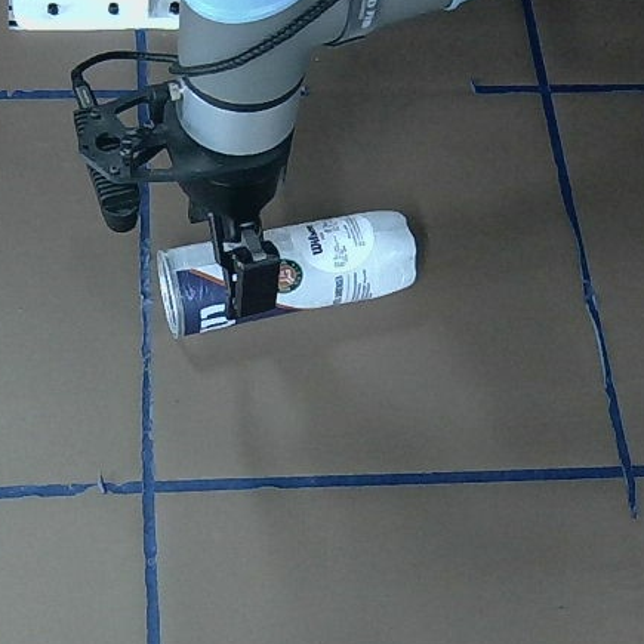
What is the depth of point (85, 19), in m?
1.022
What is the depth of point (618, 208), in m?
0.967
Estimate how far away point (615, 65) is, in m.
1.035
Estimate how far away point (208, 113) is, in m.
0.595
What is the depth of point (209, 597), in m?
0.800
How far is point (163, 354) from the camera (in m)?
0.881
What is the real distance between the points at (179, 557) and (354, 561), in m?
0.139
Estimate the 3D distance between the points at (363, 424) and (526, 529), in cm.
15.7
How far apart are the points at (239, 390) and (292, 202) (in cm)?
20.0
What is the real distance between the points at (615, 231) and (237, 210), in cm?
46.3
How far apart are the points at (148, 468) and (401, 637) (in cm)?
24.1
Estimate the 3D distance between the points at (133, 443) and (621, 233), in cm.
49.8
